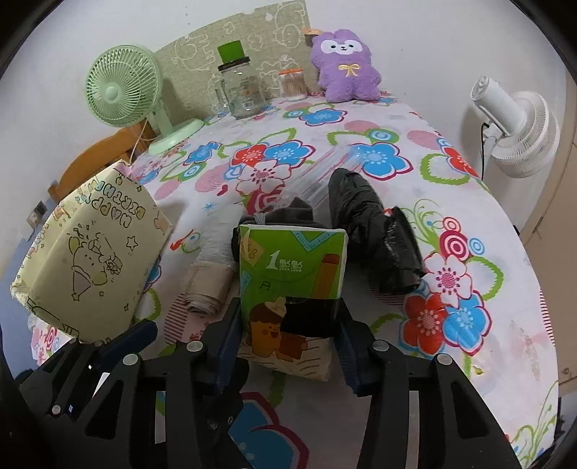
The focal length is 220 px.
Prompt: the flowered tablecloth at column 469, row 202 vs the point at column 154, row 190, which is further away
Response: the point at column 154, row 190

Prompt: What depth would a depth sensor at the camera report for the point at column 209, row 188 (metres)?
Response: 0.259 metres

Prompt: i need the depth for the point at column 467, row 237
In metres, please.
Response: 0.134 metres

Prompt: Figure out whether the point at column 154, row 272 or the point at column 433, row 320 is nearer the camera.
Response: the point at column 433, row 320

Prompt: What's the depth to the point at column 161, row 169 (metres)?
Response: 0.369 metres

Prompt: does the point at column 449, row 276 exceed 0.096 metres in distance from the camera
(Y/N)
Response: Y

